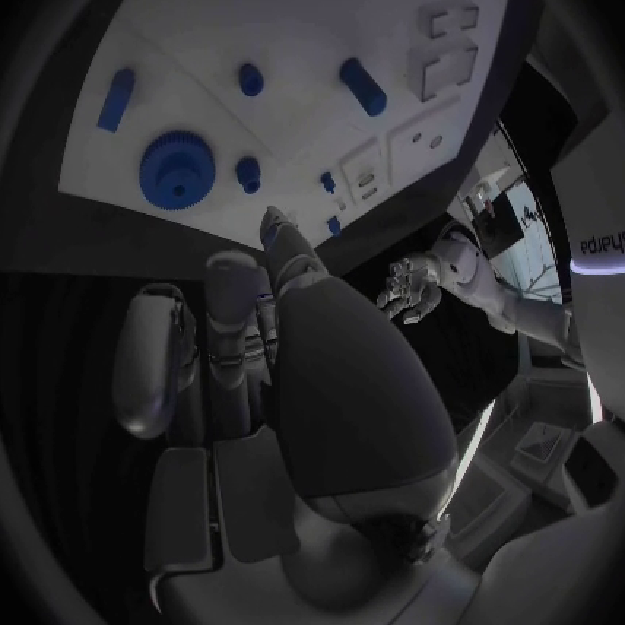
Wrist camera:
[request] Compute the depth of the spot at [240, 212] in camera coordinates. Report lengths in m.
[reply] The spot at [240, 212] sits about 0.208 m away.
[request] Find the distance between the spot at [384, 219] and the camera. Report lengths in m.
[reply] Roughly 0.431 m from the viewpoint.
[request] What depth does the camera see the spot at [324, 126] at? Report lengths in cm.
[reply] Looks like 13.9 cm.
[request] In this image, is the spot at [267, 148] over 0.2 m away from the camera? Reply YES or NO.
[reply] NO
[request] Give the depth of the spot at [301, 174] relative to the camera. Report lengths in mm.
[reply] Roughly 199 mm.
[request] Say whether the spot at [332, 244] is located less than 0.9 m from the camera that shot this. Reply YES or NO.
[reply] YES
